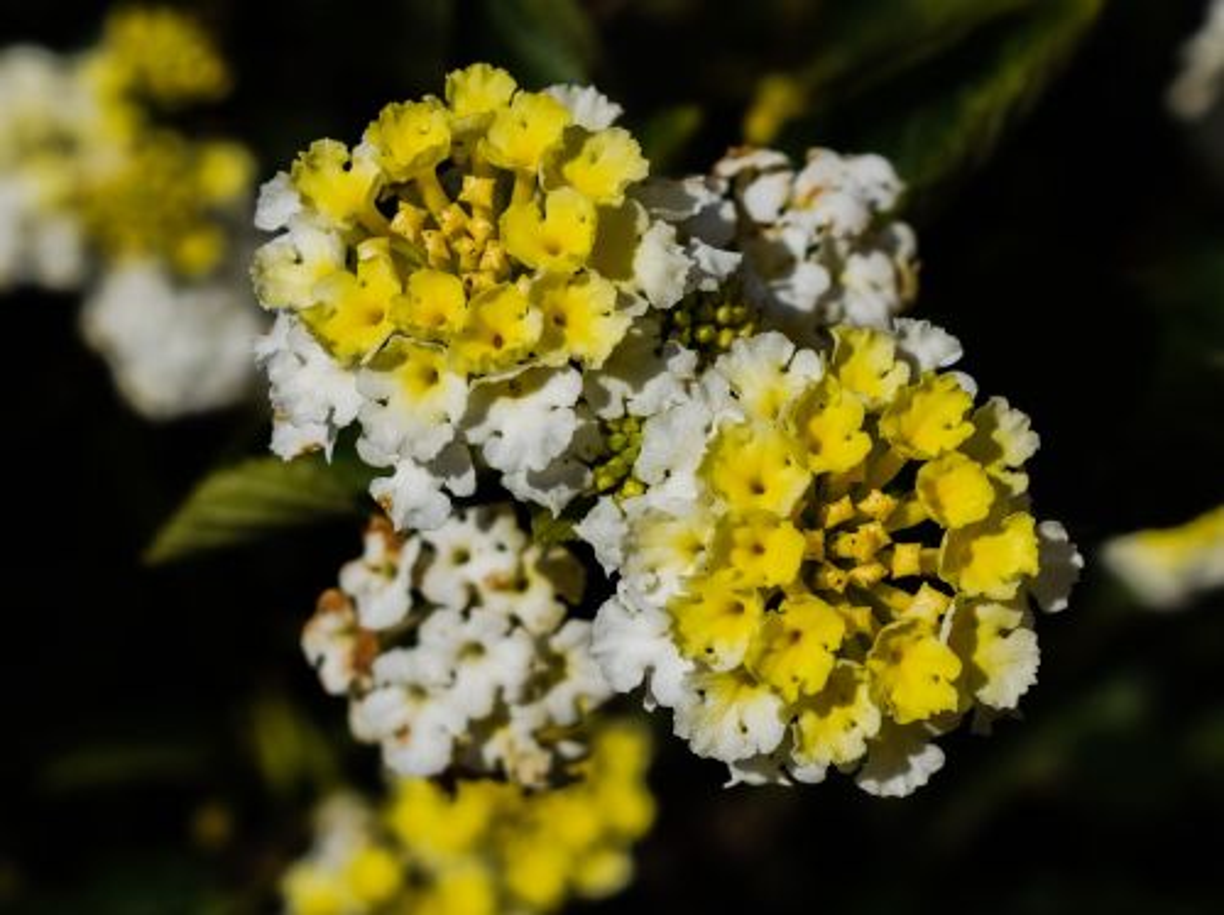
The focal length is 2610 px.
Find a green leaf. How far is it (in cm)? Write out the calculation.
Location: (258, 505)
Edge pixels: (148, 549), (365, 470)
Size in pixels = √((365 − 148)² + (549 − 470)²) = 231 px
Actual size ≈ 1.6 cm
Depth = focal length × actual size ÷ size in pixels = 2610 × 1.6 ÷ 231 = 18.1 cm
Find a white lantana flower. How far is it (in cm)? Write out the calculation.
Location: (828, 556)
Edge pixels: (671, 708), (1000, 400)
Size in pixels = √((1000 − 671)² + (708 − 400)²) = 451 px
Actual size ≈ 2.7 cm
Depth = focal length × actual size ÷ size in pixels = 2610 × 2.7 ÷ 451 = 15.6 cm
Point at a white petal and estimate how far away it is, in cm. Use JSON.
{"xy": [637, 651], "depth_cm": 16.1}
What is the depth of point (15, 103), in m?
0.269
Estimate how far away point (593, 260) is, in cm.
16.1
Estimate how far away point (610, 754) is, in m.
0.250
